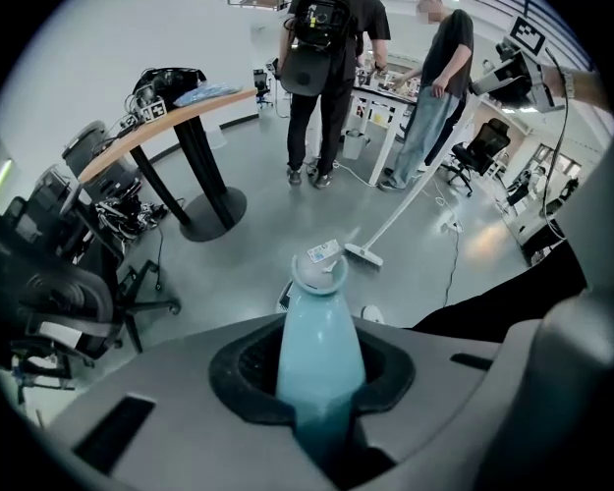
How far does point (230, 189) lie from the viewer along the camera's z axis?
1.22 meters

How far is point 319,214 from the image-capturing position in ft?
3.58

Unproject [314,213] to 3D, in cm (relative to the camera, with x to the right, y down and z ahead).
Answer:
(5.9, -24.0, 109.2)

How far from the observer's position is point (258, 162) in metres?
1.45

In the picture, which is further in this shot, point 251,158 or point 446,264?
point 251,158

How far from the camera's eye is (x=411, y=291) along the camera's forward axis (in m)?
0.81

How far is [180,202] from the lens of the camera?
1138 mm

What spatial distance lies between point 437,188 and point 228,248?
233.0cm

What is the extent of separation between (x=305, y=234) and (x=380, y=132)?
9.450ft

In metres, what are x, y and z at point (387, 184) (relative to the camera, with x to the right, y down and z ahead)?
(0.761, -0.581, 1.237)

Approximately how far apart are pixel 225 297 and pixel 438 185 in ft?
8.26

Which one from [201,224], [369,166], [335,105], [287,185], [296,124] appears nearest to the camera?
[335,105]

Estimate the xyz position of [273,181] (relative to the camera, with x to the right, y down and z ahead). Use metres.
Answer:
(-0.308, -0.592, 1.281)

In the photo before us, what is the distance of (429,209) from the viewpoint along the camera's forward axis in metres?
1.20

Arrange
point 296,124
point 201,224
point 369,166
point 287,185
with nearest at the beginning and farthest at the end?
point 296,124, point 201,224, point 287,185, point 369,166

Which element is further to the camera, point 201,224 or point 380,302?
point 201,224

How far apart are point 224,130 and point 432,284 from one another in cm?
360.2

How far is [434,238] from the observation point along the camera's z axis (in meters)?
1.03

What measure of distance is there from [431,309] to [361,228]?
744mm

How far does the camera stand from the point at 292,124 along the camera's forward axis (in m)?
0.86

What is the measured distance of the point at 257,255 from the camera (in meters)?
0.90

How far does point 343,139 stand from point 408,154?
42.36 inches

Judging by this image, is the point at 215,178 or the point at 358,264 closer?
the point at 358,264
